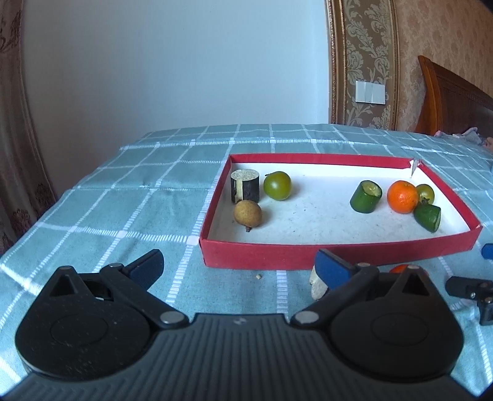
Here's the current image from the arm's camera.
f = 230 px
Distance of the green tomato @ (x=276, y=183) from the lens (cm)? 25.9 cm
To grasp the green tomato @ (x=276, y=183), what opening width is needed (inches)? 1.3 in
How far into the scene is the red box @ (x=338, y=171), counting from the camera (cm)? 31.8 cm
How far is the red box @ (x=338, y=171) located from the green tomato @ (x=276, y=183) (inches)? 4.8 in
